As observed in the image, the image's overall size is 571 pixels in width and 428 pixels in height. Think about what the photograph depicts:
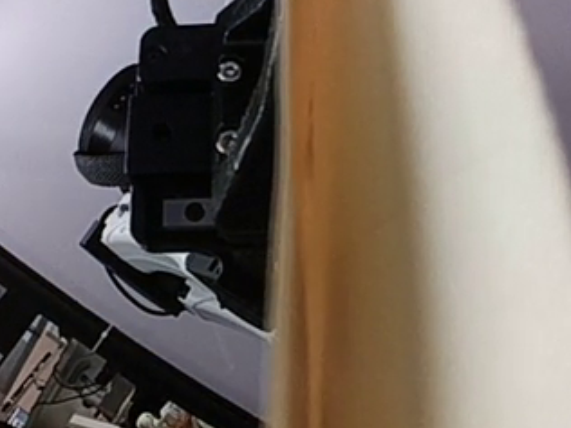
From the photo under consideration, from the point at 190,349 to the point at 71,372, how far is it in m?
0.291

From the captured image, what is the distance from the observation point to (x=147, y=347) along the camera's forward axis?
74.2 centimetres

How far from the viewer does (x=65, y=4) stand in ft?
2.075

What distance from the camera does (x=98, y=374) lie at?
3.126 ft

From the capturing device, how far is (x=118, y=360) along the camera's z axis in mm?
726

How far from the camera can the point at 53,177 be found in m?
0.686

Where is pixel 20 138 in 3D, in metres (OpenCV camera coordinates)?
(-0.310, -0.085, 0.676)

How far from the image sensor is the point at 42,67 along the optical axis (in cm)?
65.3

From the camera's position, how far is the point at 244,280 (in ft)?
0.997

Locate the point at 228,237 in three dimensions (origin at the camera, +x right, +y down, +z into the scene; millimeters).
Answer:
(-15, 6, 168)

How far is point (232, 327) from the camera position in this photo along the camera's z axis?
2.390 ft

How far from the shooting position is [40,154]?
2.231ft

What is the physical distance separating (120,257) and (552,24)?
0.499 meters

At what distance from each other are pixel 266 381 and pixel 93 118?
546 mm

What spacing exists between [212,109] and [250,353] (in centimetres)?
59.2

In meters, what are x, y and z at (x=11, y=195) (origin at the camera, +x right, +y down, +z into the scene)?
(-0.329, -0.019, 0.695)

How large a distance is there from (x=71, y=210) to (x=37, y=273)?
0.099 metres

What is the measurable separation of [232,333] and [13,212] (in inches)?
11.86
